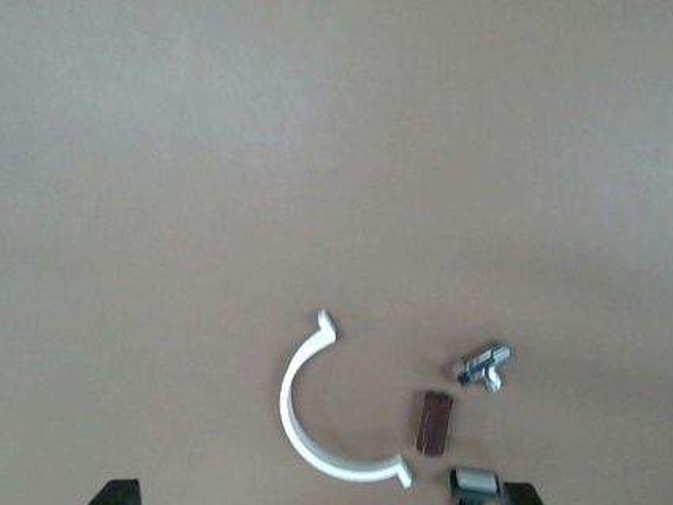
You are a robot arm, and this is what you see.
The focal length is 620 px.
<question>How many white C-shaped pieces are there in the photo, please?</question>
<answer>There is one white C-shaped piece.</answer>
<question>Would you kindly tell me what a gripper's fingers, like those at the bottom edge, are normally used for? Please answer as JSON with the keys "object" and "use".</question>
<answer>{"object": "gripper fingers", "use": "grasping and holding objects"}</answer>
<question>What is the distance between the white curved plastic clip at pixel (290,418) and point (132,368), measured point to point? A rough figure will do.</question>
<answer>175 millimetres</answer>
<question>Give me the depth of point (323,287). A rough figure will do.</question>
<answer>616 millimetres</answer>
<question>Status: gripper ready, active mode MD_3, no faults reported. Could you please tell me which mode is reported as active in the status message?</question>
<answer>The active mode is MD_3.</answer>
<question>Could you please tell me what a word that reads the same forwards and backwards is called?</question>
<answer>A palindrome</answer>
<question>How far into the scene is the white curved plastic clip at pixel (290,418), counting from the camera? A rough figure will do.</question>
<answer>618 millimetres</answer>
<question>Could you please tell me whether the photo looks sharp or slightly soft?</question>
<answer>The photo looks slightly soft, with little fine detail.</answer>
